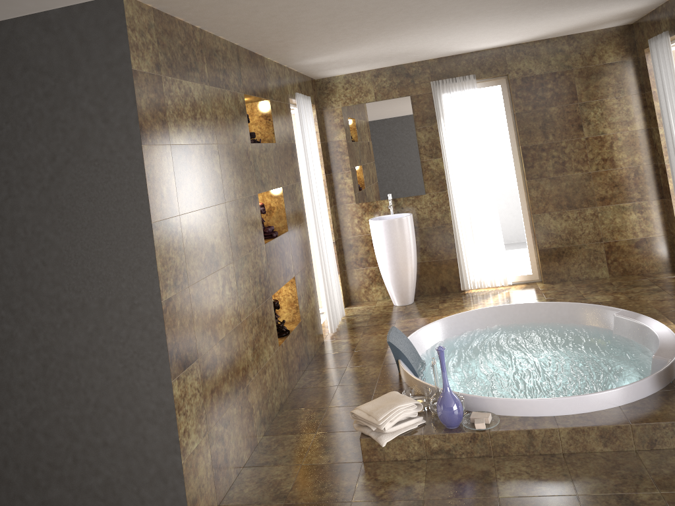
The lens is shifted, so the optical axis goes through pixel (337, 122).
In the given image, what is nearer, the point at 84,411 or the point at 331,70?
the point at 84,411

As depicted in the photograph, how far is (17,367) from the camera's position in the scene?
8.88ft

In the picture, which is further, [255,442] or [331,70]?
[331,70]

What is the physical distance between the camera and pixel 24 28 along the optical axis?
2759mm

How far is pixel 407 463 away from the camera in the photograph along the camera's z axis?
2910 millimetres

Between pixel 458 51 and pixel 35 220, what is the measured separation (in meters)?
4.36

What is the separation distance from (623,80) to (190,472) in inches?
204

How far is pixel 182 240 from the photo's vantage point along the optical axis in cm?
284

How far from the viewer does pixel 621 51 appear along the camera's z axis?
5786 mm

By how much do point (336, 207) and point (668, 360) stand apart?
3654 mm

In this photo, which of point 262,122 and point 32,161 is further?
point 262,122

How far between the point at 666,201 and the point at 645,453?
3523 mm

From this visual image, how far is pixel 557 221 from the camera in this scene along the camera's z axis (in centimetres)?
585

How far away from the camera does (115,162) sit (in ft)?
8.66

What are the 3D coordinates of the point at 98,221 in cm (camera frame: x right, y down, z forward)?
(-111, 46, 265)

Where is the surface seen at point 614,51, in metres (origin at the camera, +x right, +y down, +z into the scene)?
(2.81, -0.72, 5.80)

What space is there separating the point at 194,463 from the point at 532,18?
3954mm

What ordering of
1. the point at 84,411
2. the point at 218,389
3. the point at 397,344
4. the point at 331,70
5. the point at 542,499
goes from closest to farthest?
the point at 542,499, the point at 84,411, the point at 218,389, the point at 397,344, the point at 331,70

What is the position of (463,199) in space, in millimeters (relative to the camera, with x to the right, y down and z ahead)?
(1329, 821, 5999)

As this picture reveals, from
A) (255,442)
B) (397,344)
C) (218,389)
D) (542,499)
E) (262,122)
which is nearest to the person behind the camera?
(542,499)

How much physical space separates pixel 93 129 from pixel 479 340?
10.4 feet

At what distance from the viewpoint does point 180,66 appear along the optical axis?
3127 millimetres

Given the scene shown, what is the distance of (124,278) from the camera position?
8.57 feet
